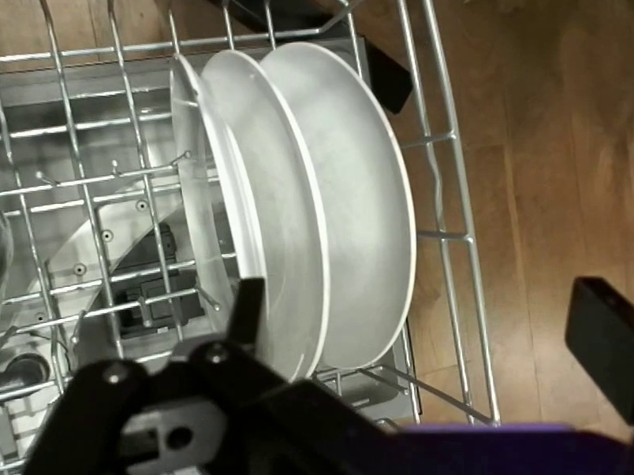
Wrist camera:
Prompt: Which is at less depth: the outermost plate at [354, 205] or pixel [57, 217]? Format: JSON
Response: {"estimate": "outermost plate at [354, 205]"}

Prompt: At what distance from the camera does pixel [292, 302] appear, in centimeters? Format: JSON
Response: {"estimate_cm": 31.2}

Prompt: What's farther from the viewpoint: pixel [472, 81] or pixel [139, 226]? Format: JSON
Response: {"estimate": "pixel [472, 81]"}

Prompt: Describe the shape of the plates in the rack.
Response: They are round and shallow, looking like narrow ovals from this angle.

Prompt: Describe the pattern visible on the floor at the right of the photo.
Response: brown wood-grain planks

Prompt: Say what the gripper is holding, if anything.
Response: nothing, its jaws are open

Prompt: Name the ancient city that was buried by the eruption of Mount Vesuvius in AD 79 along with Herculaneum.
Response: Pompeii

